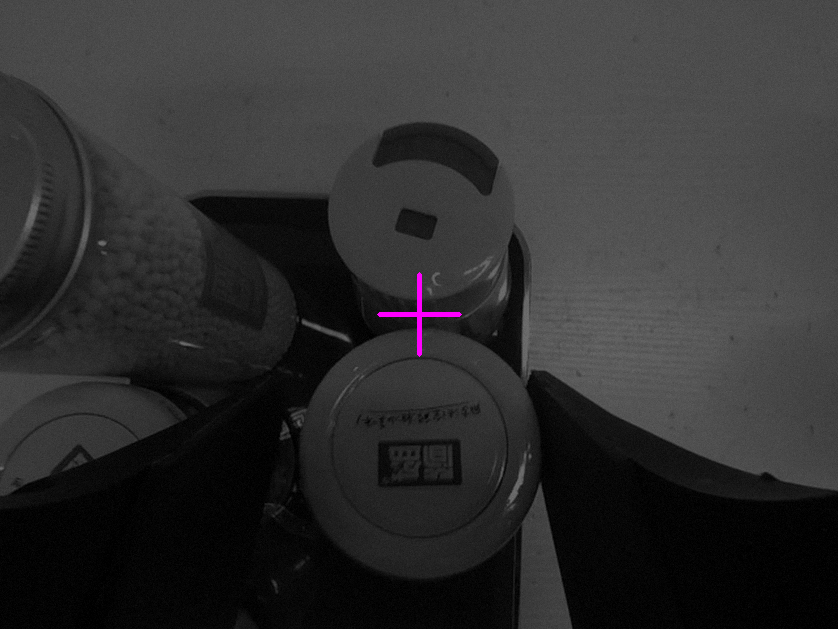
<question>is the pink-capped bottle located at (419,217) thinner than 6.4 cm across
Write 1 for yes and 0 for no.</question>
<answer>1</answer>
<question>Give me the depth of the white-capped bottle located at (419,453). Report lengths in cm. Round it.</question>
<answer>Its depth is about 12 cm.</answer>
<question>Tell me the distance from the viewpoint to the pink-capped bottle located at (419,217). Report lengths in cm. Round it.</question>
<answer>It's 12 cm away.</answer>
